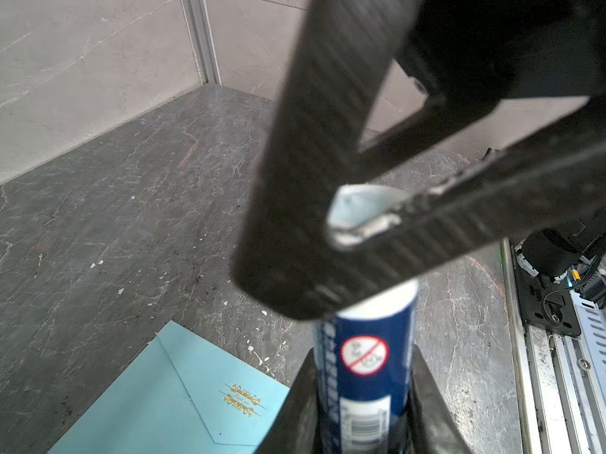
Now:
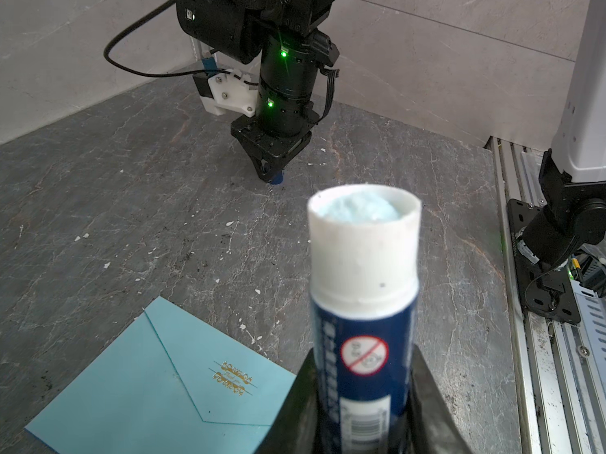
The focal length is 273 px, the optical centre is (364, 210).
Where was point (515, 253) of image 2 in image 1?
[514, 266]
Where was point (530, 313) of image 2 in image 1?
[530, 327]
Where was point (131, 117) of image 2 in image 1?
[140, 143]
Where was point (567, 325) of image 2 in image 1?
[568, 338]
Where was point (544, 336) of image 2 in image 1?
[545, 349]
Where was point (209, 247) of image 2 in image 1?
[217, 270]
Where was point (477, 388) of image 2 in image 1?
[479, 404]
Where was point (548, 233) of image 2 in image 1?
[547, 245]
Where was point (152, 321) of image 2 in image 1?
[164, 345]
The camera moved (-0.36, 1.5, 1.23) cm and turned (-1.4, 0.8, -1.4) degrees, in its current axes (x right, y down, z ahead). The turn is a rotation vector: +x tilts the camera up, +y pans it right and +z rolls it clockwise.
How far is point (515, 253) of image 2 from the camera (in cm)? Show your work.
In image 1: (514, 266)
Lens distortion: small
Corrected for the turn = (514, 266) rotated by (1.4, -0.8, 1.4) degrees = (507, 262)
Disparity in y = 262 - 253 = 9 px, too small to triangulate
Estimated depth ≈ 39.5 cm
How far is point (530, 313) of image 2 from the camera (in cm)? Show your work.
In image 1: (530, 327)
Lens distortion: small, but non-square pixels can throw off triangulation
Estimated depth ≈ 33.7 cm
